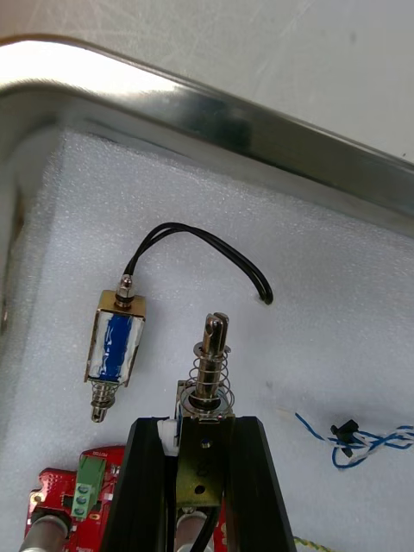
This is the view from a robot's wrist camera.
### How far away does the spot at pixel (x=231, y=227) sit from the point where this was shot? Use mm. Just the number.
116

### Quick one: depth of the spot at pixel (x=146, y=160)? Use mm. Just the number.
109

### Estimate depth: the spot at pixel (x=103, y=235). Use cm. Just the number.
11.7

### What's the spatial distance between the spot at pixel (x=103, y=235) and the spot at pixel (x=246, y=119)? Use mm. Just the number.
63

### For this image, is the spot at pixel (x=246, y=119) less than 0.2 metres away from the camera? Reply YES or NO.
YES

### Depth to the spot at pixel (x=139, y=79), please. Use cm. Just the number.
7.7

